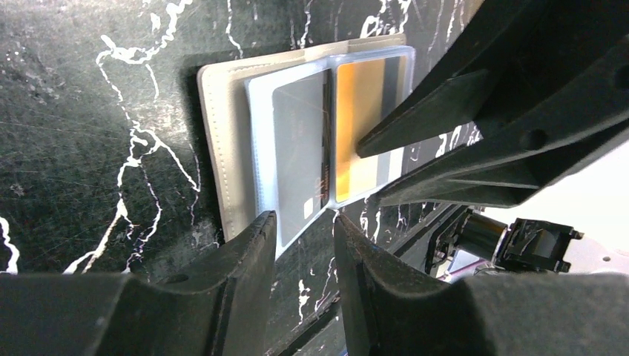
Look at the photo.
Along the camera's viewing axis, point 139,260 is 5 inches out.
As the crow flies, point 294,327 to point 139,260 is 6 inches.
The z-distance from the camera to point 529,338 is 1 inch.
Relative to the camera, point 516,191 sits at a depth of 7 inches.
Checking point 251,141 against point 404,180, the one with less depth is point 251,141.
